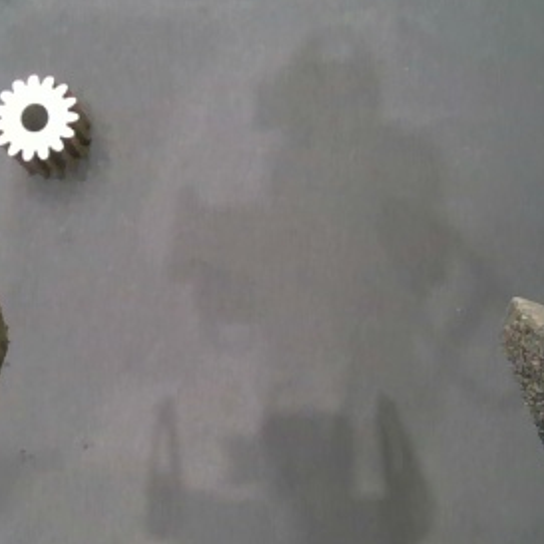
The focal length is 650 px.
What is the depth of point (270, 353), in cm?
31.3
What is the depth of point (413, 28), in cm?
31.6
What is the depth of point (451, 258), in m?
0.306
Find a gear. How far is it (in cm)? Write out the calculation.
Location: (40, 126)
Endpoints: (8, 155), (72, 98)
Size in pixels = √((72 - 8)² + (155 - 98)²) = 86 px
Physical size ≈ 4.1 cm
Distance = focal length × physical size / size in pixels = 650 × 4.1 / 86 = 31.0 cm
